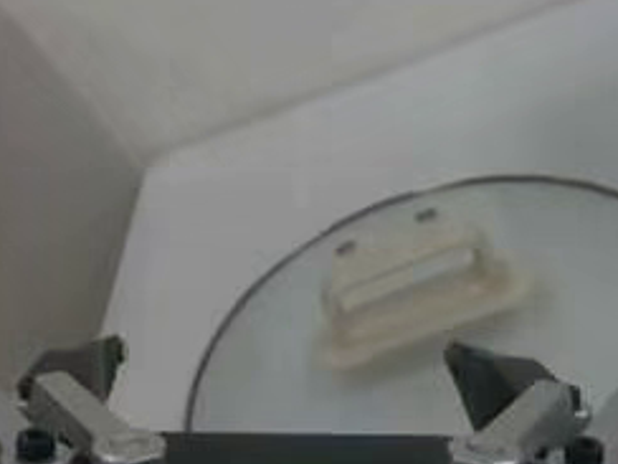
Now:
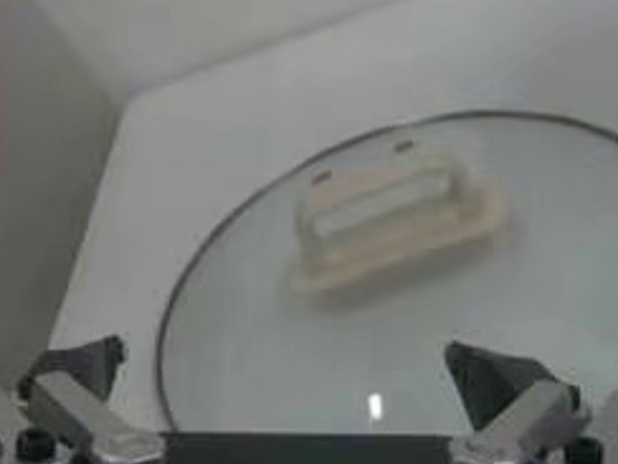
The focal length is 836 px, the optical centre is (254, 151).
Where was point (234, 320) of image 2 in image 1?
[262, 395]
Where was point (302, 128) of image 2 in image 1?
[322, 194]
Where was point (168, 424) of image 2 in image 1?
out of view
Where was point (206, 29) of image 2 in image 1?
[223, 94]
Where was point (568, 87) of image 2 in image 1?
[587, 151]
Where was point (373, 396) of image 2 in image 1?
out of view
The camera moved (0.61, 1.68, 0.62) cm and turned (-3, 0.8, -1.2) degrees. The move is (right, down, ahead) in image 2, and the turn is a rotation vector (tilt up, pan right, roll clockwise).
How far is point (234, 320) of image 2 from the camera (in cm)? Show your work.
Same point in image 1: (262, 395)
Lens distortion: small
Corrected for the turn = (262, 395) rotated by (3, -0.8, 1.2) degrees = (246, 348)
Disparity in y = 348 - 320 = 28 px
Pixels from centre = 348 - 151 = 197 px
Depth = (focal length * move down - pixels from centre * move ahead) / disparity = (836 * 1.68 - 197 * 0.62) / 28 = (1404.48 - 122.14) / 28 = 1282.34 / 28 = 45.8 cm
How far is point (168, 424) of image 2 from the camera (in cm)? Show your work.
Same point in image 1: out of view, so can't triangulate
Depth ~ 41.2 cm
